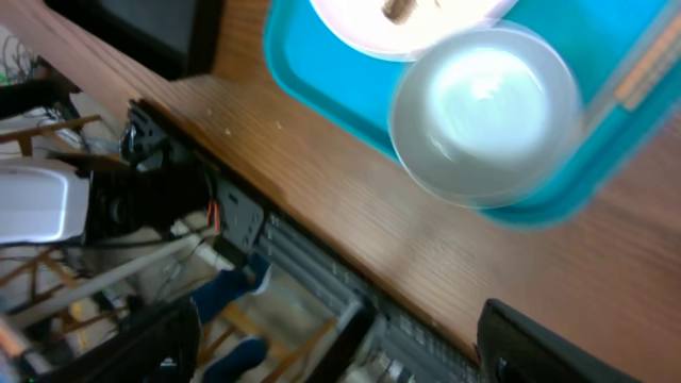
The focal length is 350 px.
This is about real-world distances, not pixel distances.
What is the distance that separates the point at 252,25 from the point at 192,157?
0.545ft

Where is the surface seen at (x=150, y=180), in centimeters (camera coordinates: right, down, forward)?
(-18.7, -1.0, 34.3)

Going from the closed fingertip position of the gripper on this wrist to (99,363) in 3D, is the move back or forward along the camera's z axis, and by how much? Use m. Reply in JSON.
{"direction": "back", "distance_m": 0.035}

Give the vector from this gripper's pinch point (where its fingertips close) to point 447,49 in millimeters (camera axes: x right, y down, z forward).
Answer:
(80, -136, 153)

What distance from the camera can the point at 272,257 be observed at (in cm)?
40.9

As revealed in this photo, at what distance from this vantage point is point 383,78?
301 millimetres

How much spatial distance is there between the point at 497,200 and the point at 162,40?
0.41 meters

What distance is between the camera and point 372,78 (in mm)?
305

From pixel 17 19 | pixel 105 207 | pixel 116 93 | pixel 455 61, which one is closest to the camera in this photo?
pixel 455 61

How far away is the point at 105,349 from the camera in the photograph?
6.5 cm

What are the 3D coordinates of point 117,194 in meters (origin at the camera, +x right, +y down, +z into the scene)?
(-0.197, 0.004, 0.307)

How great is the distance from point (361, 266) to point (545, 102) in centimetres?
22.7

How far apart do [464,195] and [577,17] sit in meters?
0.14

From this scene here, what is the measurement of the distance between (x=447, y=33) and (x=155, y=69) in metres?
0.33

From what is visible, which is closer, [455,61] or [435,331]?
[455,61]

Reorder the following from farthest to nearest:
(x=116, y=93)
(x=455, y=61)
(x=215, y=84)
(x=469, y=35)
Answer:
(x=116, y=93)
(x=215, y=84)
(x=455, y=61)
(x=469, y=35)

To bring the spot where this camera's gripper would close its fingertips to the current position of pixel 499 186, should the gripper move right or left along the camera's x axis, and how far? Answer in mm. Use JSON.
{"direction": "right", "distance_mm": 120}

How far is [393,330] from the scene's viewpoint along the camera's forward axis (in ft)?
1.17

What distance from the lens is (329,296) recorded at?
38.3cm

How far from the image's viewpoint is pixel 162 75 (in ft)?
1.28

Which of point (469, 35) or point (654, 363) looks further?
point (654, 363)

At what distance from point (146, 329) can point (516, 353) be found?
0.08 metres

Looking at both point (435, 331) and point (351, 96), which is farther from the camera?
point (435, 331)

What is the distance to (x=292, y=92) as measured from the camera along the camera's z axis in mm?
329

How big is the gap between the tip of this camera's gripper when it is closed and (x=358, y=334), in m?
0.27

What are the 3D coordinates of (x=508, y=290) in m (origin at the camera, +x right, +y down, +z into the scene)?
(0.150, 0.089, 0.301)

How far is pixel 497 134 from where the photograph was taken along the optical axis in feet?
0.88
